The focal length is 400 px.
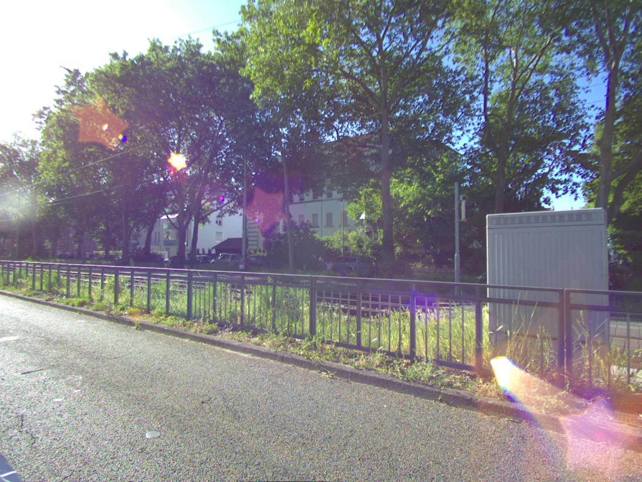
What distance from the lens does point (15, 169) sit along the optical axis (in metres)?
54.0

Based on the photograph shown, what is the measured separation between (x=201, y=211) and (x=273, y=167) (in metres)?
18.5

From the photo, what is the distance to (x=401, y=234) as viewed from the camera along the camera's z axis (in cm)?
4034

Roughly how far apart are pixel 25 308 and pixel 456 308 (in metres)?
11.2

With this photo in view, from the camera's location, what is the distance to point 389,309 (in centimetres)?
1126

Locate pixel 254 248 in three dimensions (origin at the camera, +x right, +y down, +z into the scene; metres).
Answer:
(-9.72, 1.09, 58.18)

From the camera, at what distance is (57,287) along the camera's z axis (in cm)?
1232

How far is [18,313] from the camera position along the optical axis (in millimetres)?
9022

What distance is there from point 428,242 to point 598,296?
35531 mm

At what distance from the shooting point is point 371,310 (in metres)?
11.4

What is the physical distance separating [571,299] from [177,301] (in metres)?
7.13

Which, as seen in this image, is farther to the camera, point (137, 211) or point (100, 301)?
point (137, 211)

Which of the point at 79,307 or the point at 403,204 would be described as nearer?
the point at 79,307

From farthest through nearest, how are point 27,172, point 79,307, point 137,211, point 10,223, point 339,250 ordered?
point 10,223
point 27,172
point 339,250
point 137,211
point 79,307

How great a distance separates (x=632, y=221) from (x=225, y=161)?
38035 millimetres

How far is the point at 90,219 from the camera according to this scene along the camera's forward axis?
156 feet

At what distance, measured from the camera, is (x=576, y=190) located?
2188cm

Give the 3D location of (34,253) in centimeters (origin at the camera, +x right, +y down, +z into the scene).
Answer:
(-4372, 182, 5821)

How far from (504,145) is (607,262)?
72.8 ft

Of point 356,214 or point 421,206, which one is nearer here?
point 421,206

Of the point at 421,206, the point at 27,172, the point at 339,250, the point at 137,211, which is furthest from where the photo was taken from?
the point at 27,172

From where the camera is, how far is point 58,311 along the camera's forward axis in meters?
9.23

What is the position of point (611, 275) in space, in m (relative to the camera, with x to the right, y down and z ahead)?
(2.58, 0.30, 3.77)
